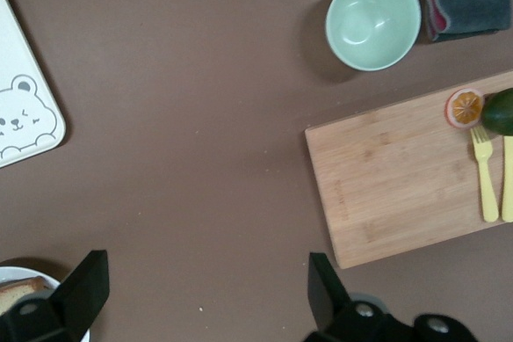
- how far left or right do the fingers have to go to be in line with the cutting board located at (396, 171)
(in mm) Format: JSON Positive means right.
- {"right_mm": 261}
- How far away along the pointing direction is the cutting board located at (396, 171) from the gripper fingertips, in mm? Format: JSON
- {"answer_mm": 346}
- Should you shift left or right to be lined up with the green bowl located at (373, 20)? Format: JSON
- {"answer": "right"}
